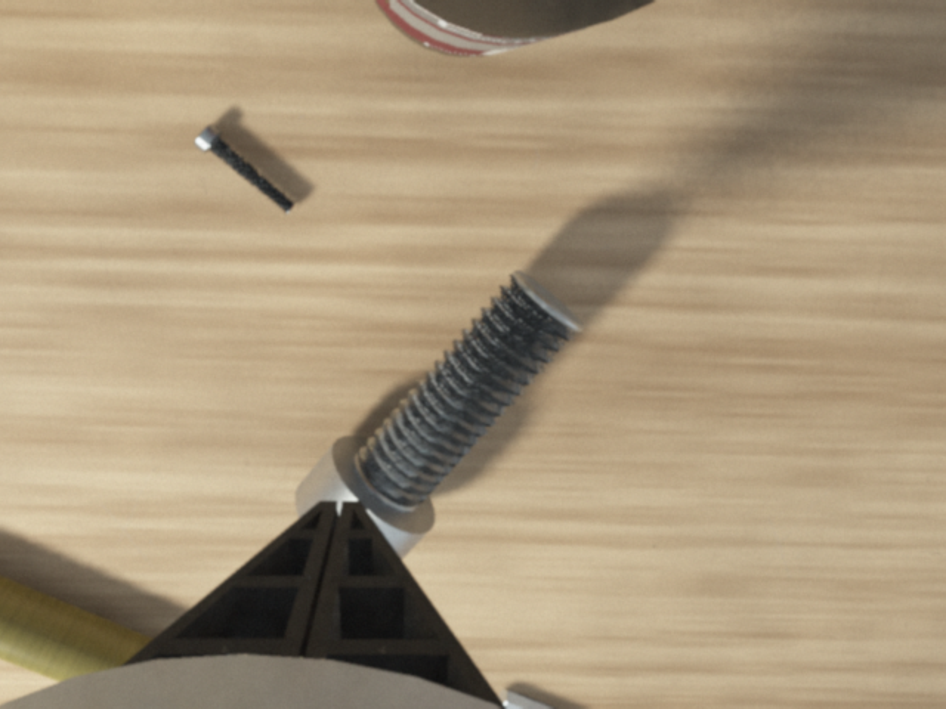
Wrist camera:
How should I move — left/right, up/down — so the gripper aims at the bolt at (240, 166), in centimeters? 2.5 to the left and 4.9 up
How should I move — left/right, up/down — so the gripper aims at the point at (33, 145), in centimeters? 7.0 to the left and 5.3 up
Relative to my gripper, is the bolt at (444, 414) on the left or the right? right
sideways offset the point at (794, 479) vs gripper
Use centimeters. 11.5 to the right
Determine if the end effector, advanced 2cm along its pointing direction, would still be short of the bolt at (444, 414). yes
